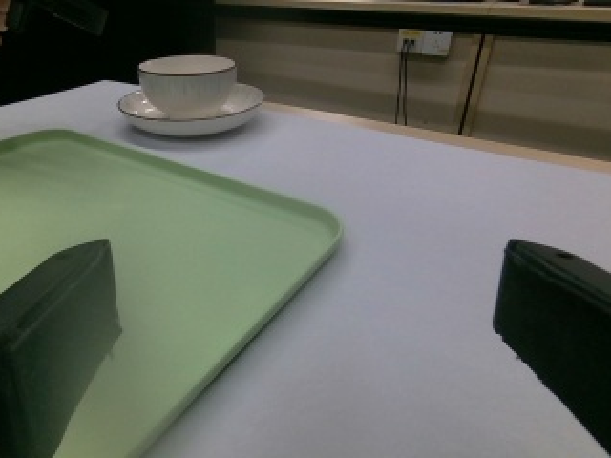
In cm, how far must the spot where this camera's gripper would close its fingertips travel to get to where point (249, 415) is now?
10.3

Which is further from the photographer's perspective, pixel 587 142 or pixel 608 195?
pixel 587 142

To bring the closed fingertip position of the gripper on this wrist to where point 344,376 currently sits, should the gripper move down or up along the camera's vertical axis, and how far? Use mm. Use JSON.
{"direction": "down", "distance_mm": 64}

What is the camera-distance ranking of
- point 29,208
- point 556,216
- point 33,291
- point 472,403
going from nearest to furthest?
point 33,291 < point 472,403 < point 29,208 < point 556,216

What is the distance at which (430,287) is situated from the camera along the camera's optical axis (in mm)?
260

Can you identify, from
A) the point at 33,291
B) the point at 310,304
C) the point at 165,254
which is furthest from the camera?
the point at 165,254

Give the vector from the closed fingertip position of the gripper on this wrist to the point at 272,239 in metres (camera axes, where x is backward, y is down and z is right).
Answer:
(-0.177, 0.001, -0.023)

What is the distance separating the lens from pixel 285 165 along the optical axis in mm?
407

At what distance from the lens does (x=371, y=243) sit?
0.974ft

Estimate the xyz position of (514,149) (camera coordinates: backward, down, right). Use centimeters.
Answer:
(-53.1, -9.7, 25.4)

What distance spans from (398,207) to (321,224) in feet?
0.248

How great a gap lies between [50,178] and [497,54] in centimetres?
144.3

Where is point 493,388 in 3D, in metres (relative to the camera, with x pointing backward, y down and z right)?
(-0.201, 0.074, 0.087)

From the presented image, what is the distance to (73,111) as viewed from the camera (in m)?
0.533

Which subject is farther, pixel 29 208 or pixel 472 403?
pixel 29 208

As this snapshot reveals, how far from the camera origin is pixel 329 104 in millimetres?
1709

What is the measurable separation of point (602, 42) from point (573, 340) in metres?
1.549

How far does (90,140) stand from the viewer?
0.418 meters

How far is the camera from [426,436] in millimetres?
178

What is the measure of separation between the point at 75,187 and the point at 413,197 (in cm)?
29.0

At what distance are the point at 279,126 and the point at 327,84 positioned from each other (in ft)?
4.141

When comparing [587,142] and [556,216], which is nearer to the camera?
[556,216]

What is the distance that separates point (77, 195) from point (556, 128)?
1518 millimetres

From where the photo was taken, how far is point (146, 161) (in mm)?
383

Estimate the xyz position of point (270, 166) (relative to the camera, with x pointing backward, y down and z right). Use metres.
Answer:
(-0.403, -0.060, -0.035)

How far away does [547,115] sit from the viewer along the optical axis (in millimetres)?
1420

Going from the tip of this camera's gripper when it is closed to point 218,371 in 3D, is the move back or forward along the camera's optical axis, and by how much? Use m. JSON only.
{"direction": "forward", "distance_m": 0.073}
